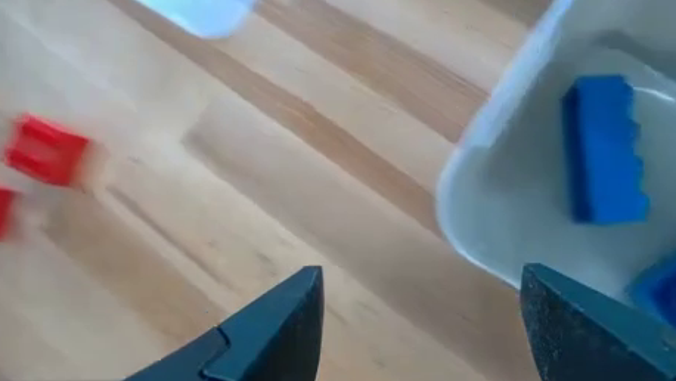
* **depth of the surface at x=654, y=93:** 22.5 centimetres
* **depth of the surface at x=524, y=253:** 23.3 centimetres
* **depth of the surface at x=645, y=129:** 22.5 centimetres
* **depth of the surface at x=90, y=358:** 27.9 centimetres
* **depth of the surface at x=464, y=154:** 16.5 centimetres
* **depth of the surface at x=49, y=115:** 30.5 centimetres
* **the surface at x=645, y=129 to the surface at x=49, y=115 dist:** 33.6 centimetres
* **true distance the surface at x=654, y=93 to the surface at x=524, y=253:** 10.3 centimetres
